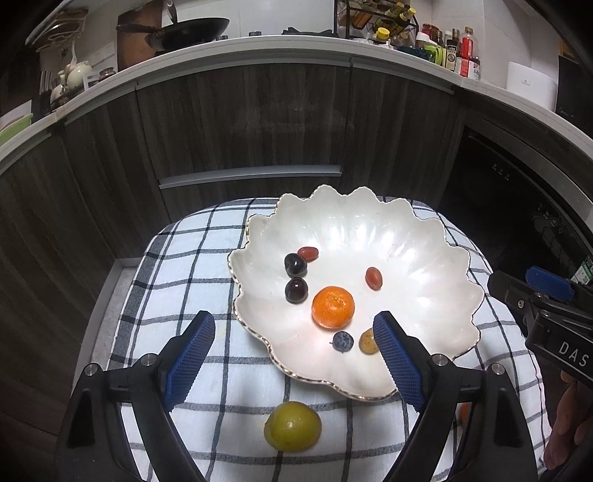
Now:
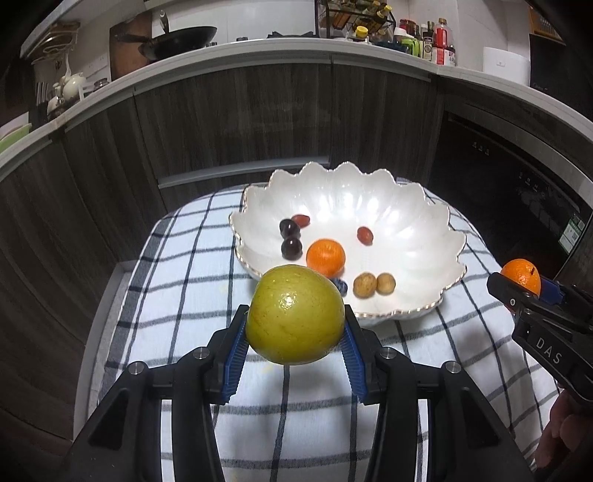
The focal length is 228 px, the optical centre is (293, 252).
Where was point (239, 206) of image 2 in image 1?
[241, 231]
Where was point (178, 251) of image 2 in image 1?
[174, 279]
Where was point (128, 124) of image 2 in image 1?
[129, 120]
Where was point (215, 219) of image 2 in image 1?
[214, 242]
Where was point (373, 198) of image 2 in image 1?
[388, 231]
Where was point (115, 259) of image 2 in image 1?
[114, 255]
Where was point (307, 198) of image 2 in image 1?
[317, 228]
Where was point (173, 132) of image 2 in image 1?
[175, 131]
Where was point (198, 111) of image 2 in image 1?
[203, 109]
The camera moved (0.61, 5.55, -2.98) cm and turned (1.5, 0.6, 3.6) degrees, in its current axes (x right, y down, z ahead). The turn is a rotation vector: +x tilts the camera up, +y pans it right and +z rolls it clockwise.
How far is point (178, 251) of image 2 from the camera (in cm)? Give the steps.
Match in image 1: (174, 279)
Lens distortion: too large to triangulate
Estimated depth ≈ 30.6 cm
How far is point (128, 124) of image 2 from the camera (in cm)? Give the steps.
Match in image 1: (129, 120)
Lens distortion: too large to triangulate
Estimated depth ≈ 48.4 cm
